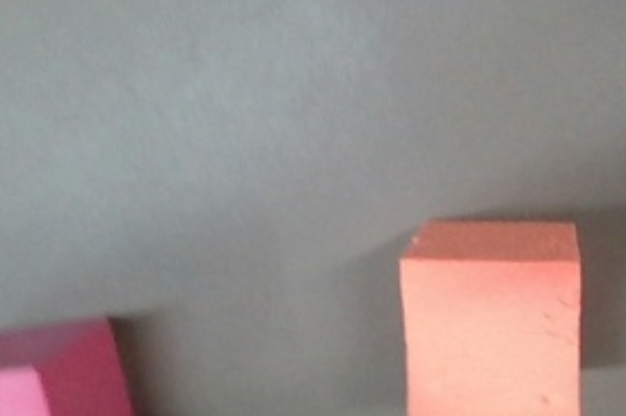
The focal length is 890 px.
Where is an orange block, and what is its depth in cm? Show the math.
Position in the image: (490, 289)
Edges: (405, 328), (579, 328)
Apparent span = 579 - 405 = 174 px
True span ≈ 5.9 cm
Depth = focal length × true span / apparent span = 890 × 5.9 / 174 = 30.2 cm
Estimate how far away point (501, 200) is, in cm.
35.0
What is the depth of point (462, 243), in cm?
31.8
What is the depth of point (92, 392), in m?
0.36
